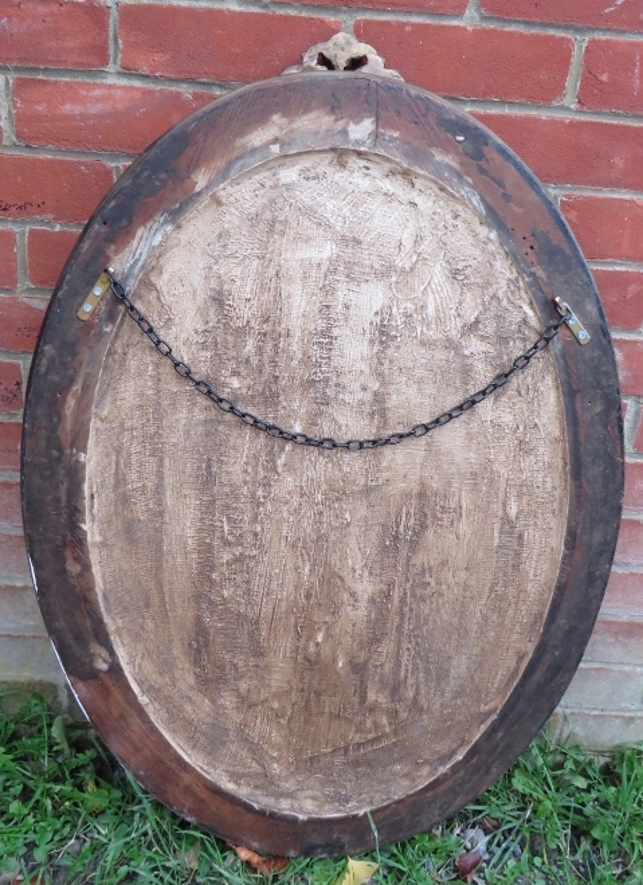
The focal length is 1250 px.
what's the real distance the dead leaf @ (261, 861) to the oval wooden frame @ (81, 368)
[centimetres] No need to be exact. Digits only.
52
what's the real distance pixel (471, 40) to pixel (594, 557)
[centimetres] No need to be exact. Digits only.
51
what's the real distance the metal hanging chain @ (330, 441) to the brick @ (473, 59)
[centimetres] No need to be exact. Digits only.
39
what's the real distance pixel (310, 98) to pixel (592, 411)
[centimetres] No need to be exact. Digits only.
38
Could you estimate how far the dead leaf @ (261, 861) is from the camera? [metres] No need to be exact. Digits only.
1.25
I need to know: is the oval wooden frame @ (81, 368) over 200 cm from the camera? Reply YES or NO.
NO
